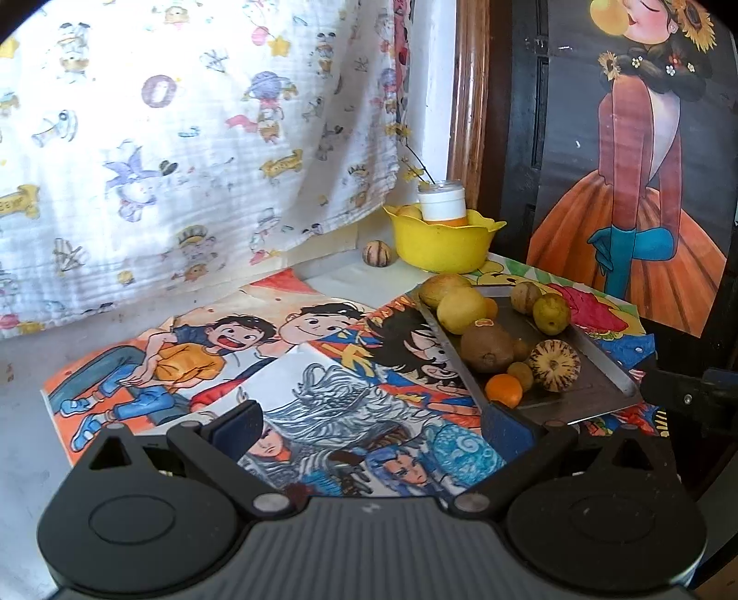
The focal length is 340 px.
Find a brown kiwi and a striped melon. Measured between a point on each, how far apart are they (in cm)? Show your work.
Brown kiwi: pixel (487, 347), depth: about 30.7 cm
Striped melon: pixel (555, 366), depth: about 28.4 cm
Difference in the image plane: about 6.5 cm
Depth difference = 30.7 - 28.4 = 2.3 cm
Total distance = sqrt(difference in the image plane^2 + depth difference^2) = sqrt(6.5^2 + 2.3^2) = 6.9 cm
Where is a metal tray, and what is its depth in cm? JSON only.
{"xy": [595, 369], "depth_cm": 33.4}
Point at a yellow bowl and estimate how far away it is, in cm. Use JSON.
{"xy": [441, 247], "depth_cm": 53.7}
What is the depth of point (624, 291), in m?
0.734
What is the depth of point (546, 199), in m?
0.775
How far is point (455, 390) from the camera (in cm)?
30.7
